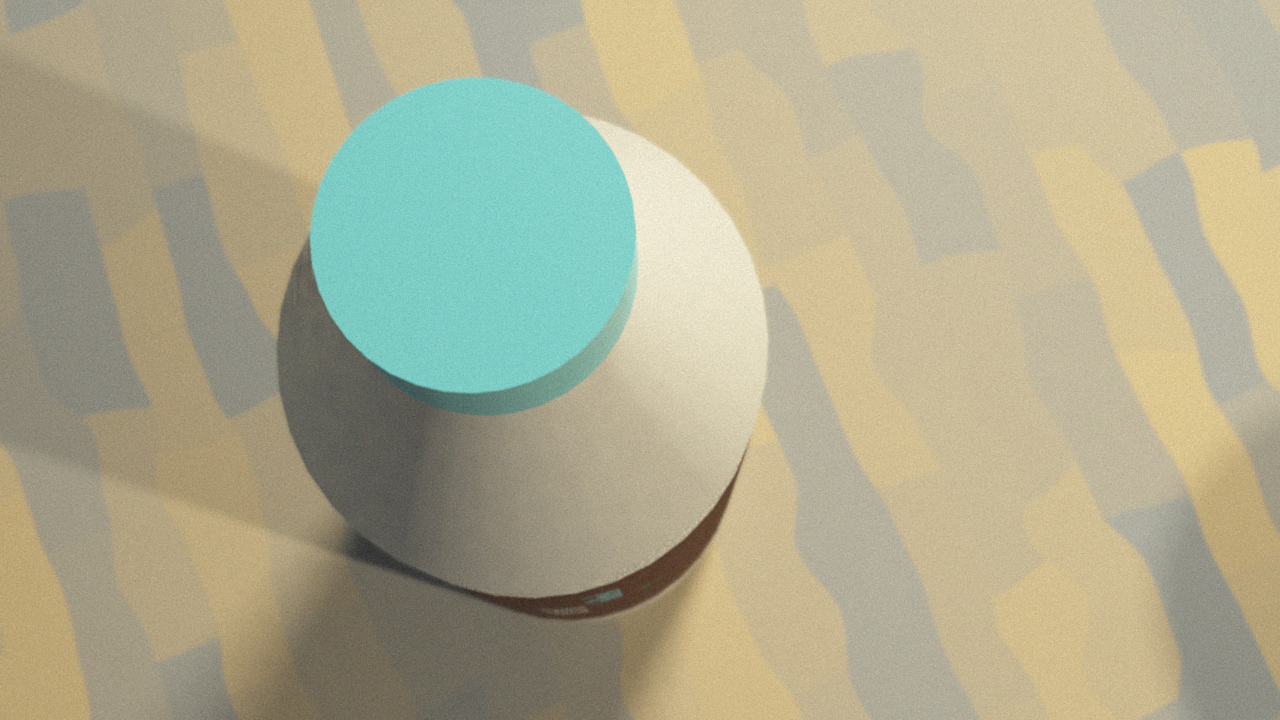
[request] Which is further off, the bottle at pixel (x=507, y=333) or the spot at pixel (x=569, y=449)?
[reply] The spot at pixel (x=569, y=449), it's more distant.
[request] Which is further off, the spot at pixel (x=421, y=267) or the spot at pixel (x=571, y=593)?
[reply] The spot at pixel (x=571, y=593), it's more distant.
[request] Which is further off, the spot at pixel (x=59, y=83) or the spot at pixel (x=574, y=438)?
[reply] The spot at pixel (x=59, y=83), it's more distant.
